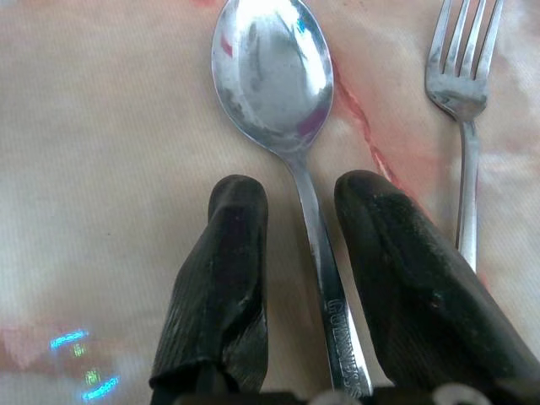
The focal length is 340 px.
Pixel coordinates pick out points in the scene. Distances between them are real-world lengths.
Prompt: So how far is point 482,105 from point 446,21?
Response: 0.038 metres

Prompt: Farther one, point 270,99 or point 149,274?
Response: point 270,99

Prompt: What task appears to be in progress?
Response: Picking up a spoon

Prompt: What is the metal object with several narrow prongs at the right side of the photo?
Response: It is a fork.

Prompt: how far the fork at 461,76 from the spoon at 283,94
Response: 0.069 metres

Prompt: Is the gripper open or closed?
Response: Open

